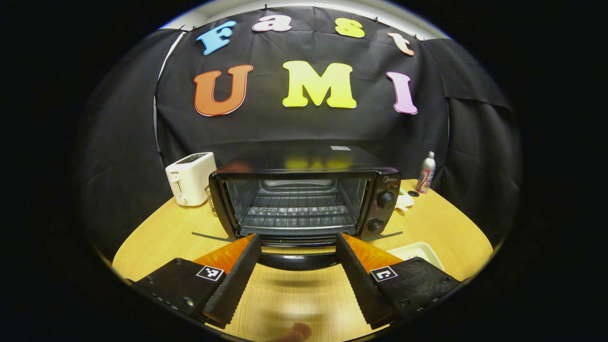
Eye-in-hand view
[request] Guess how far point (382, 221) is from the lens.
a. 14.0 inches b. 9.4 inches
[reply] b.
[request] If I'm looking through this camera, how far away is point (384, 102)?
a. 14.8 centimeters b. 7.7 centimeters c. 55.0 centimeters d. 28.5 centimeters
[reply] c.
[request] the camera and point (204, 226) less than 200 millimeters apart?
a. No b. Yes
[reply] a.
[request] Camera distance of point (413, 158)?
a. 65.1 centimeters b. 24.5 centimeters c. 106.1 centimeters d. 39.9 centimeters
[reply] a.
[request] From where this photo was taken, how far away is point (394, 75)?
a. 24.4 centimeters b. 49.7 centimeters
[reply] b.
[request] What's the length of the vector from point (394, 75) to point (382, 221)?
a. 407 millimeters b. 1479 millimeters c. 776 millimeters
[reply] c.
